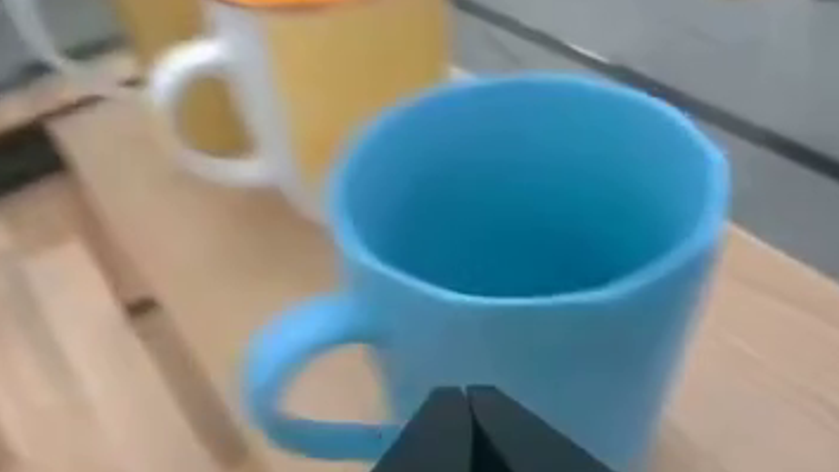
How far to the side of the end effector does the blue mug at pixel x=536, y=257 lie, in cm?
Should be 3.1 cm to the right.
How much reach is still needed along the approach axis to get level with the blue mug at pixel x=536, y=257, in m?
That'd be 0.105 m.
